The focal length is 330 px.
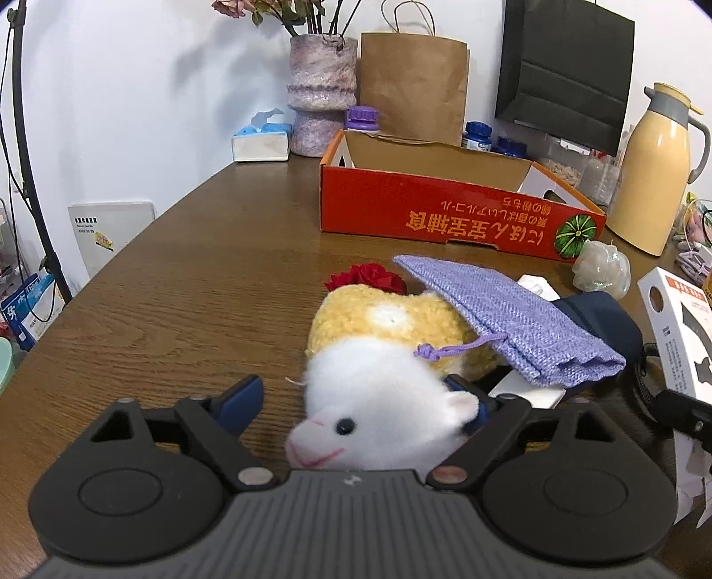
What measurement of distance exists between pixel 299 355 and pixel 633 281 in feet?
1.397

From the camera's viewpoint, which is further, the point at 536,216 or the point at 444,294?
the point at 536,216

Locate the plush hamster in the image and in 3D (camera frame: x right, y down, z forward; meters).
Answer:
[387, 392], at (0.011, 0.031, 0.104)

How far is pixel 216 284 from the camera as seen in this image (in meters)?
0.253

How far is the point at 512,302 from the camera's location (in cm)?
16.5

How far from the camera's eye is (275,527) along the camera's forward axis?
4.4 cm

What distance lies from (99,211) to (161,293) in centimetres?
89.6

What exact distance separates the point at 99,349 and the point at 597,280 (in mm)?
420

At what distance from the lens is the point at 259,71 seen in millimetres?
573

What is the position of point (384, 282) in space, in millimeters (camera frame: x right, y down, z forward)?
(17, -8, 184)

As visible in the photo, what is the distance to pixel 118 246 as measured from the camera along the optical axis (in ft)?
2.848

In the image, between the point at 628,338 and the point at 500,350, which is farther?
the point at 628,338

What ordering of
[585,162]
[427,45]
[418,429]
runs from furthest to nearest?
[585,162] > [427,45] > [418,429]

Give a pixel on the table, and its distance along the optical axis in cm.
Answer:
(187, 285), 24.9 cm

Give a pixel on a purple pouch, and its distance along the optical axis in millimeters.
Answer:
(507,321), 143 millimeters

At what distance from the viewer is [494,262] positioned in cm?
31.0

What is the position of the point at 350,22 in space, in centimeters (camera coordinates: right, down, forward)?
(-0.6, -54.7, 49.5)

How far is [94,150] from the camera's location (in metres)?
0.680

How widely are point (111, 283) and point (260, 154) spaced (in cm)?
38.5

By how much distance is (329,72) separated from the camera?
472 mm
